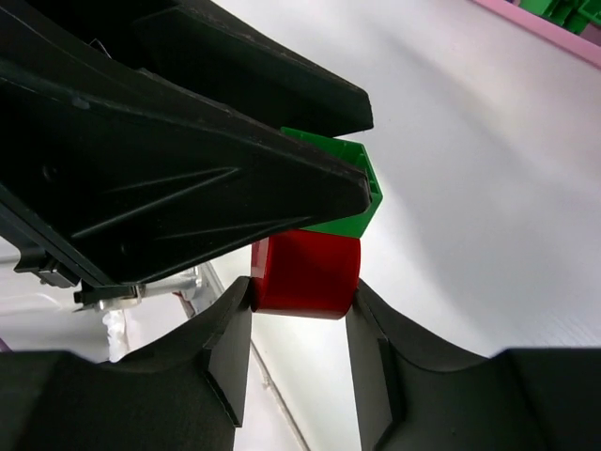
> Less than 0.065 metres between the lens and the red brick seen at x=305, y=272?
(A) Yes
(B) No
B
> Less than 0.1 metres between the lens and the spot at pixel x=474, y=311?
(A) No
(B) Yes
A
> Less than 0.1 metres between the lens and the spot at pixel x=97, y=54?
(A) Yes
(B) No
A
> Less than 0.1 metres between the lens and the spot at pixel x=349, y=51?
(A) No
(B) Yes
A
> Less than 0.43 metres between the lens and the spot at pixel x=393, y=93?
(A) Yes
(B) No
A
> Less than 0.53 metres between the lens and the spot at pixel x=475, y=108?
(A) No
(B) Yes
B
